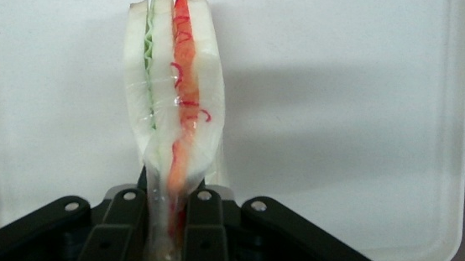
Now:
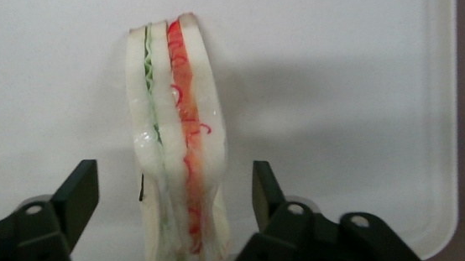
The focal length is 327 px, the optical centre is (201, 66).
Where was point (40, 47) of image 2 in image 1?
[93, 59]
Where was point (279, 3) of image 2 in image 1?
[314, 33]
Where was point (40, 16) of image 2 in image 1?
[95, 30]
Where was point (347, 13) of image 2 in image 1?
[375, 46]
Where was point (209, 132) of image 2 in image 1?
moved
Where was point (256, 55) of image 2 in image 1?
[289, 79]
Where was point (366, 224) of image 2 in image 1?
on the gripper
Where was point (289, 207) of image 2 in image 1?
on the gripper
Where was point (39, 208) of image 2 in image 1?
on the gripper
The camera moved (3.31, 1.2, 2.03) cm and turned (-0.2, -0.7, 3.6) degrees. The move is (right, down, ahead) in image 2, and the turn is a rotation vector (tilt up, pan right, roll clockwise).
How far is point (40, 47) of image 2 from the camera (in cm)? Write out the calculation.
In image 1: (93, 59)
Lens distortion: small
With the camera's turn undone = (93, 59) rotated by (0.2, 0.7, -3.6) degrees = (97, 65)
Disparity in x = 97 - 40 = 57 px
Pixels from centre = 97 - 201 = -104 px
Depth = (focal length * move right - pixels from centre * move ahead) / disparity = (327 * 3.31 - (-104) * 2.03) / 57 = (1082.37 - (-211.12)) / 57 = 1293.49 / 57 = 22.7 cm
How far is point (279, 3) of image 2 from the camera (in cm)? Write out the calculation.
In image 1: (314, 33)
Lens distortion: small
With the camera's turn undone = (314, 33) rotated by (0.2, 0.7, -3.6) degrees = (316, 25)
Disparity in x = 316 - 279 = 37 px
Pixels from centre = 316 - 201 = 115 px
Depth = (focal length * move right - pixels from centre * move ahead) / disparity = (327 * 3.31 - 115 * 2.03) / 37 = (1082.37 - 233.45) / 37 = 848.92 / 37 = 22.9 cm
